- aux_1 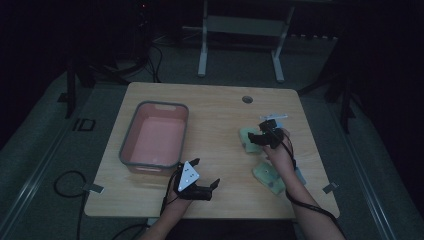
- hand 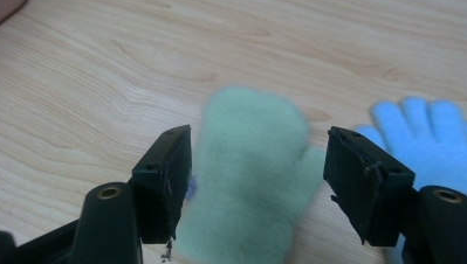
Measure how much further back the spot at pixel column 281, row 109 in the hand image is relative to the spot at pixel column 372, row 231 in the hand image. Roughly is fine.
9cm.
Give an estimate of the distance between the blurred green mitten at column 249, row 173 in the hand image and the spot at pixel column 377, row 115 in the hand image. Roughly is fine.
11cm.
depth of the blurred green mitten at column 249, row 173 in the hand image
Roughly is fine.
14cm.
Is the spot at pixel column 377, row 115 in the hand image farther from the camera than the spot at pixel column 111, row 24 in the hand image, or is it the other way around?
The spot at pixel column 111, row 24 in the hand image.
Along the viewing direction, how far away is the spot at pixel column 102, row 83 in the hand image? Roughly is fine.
20cm.
